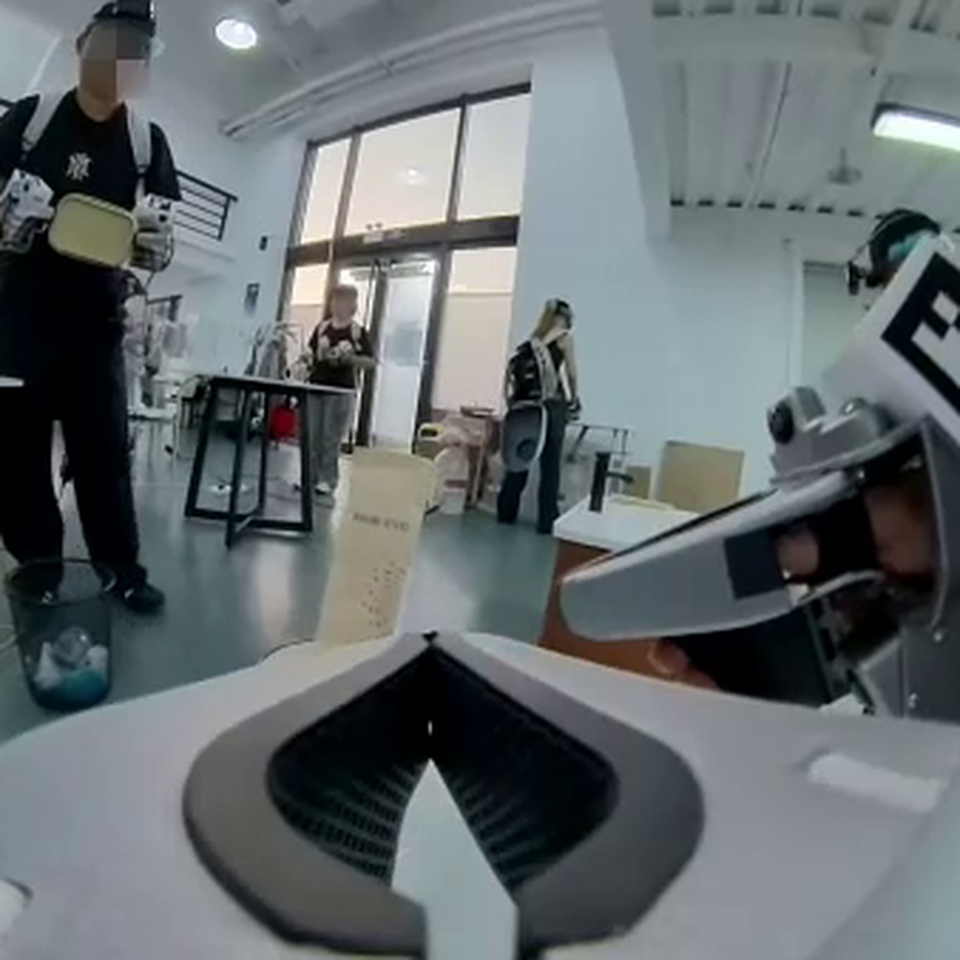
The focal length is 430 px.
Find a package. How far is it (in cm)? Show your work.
Pixel: (370, 543)
Opposite edges: (332, 541), (412, 562)
Span in pixels = √((412 - 332)² + (562 - 541)²) = 83 px
Real span ≈ 4.8 cm
Distance from the camera = focal length × real span / span in pixels = 430 × 4.8 / 83 = 24.9 cm
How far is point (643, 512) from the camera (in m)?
1.205
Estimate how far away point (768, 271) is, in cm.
270.5
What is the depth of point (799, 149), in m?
1.894
